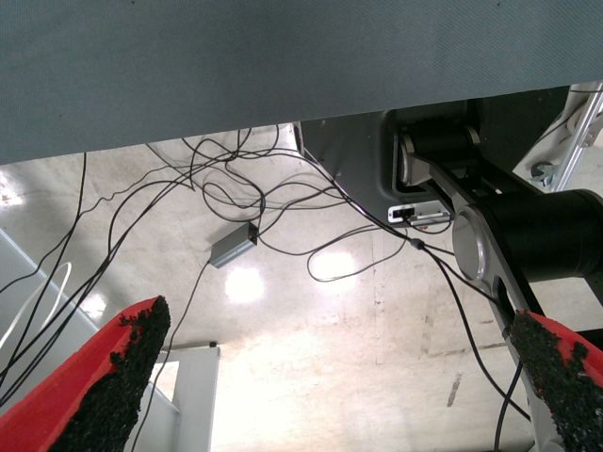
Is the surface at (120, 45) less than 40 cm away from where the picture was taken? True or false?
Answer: true
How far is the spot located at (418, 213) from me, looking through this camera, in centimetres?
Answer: 99.7 cm
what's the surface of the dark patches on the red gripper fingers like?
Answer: They look rough and crumbly, with ragged edges against the smooth red.
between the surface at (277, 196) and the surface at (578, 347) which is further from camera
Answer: the surface at (277, 196)
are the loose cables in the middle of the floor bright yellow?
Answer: No, they're black.
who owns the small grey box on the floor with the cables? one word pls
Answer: Unknown
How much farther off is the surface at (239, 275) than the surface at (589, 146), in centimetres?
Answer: 53.5 cm
